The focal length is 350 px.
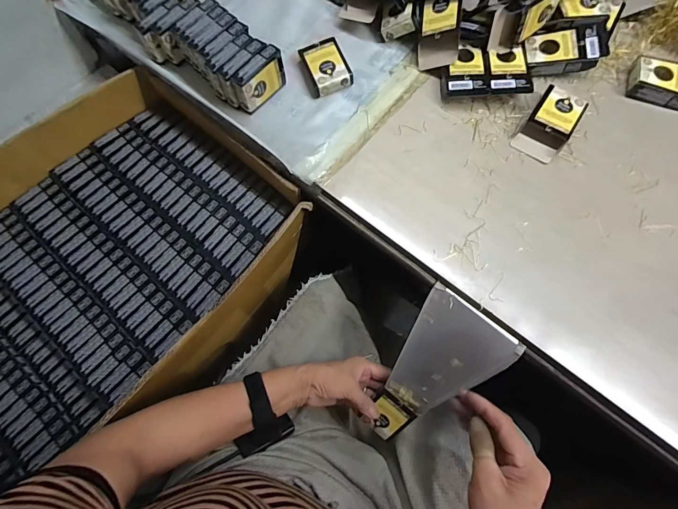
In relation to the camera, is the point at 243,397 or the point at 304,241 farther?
the point at 304,241

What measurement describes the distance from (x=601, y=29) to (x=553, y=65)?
7.4cm

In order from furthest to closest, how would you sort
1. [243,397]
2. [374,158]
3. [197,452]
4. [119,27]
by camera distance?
[119,27] → [374,158] → [243,397] → [197,452]

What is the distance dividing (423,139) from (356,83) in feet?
0.411

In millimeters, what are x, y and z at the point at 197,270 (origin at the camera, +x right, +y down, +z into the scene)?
(-201, 23, 503)

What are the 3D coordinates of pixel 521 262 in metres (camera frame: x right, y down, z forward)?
(0.214, 0.009, 0.416)

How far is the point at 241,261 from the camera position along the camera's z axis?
503 millimetres

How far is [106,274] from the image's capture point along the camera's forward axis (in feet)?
1.651

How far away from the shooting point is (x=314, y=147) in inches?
18.53

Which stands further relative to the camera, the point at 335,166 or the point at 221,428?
the point at 335,166

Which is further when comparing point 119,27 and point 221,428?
point 119,27

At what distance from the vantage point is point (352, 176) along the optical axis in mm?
458

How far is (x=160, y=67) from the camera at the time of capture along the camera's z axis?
1.659 feet

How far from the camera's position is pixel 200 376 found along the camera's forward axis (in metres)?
0.535

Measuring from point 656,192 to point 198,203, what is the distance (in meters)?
0.614

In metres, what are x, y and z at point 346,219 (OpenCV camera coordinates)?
(0.010, -0.045, 0.452)

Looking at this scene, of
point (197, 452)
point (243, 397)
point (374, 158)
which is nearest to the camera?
point (197, 452)

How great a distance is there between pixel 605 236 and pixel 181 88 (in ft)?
1.905

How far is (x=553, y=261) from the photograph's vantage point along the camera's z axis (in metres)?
0.417

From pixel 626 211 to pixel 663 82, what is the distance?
0.189 meters

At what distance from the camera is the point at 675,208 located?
16.95 inches

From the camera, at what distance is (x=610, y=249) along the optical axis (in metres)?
0.418

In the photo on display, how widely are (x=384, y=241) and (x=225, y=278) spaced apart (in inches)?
9.13
